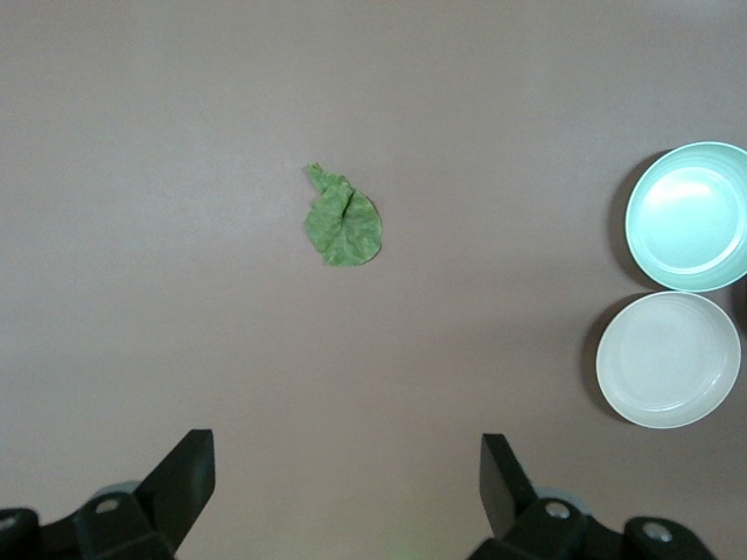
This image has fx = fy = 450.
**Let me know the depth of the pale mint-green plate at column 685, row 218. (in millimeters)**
The depth is 612 mm.

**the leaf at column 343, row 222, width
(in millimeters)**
It measures about 97 mm.

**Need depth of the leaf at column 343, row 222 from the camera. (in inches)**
Its depth is about 24.7 in.

